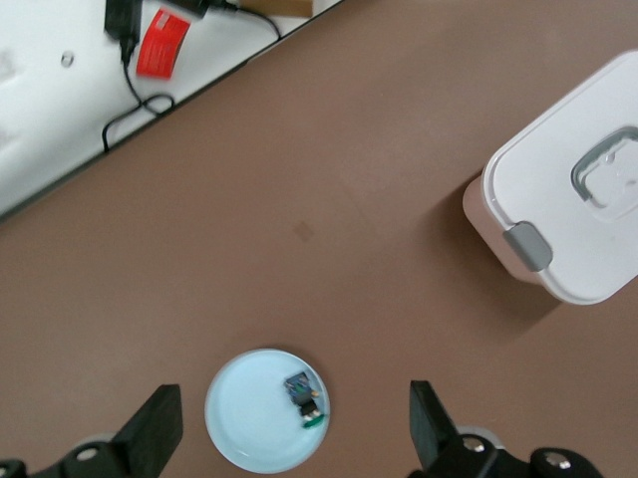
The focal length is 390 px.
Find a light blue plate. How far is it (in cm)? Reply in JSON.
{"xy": [253, 420], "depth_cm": 59.5}
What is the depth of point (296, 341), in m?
0.609
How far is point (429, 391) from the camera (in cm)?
13.8
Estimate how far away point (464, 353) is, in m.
0.621
